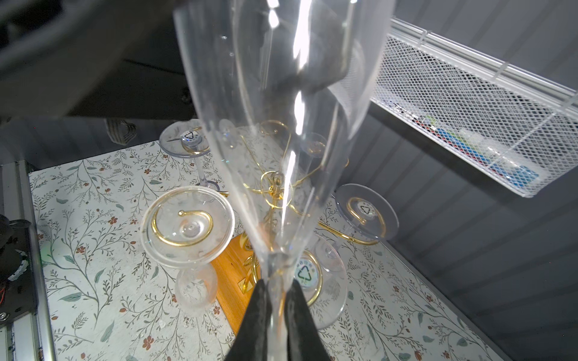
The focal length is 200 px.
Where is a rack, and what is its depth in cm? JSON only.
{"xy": [500, 115], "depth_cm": 32.2}
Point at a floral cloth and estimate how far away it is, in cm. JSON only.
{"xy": [117, 316], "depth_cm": 38.0}
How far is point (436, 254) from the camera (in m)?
0.553
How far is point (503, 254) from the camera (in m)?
0.444
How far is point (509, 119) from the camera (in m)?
0.315
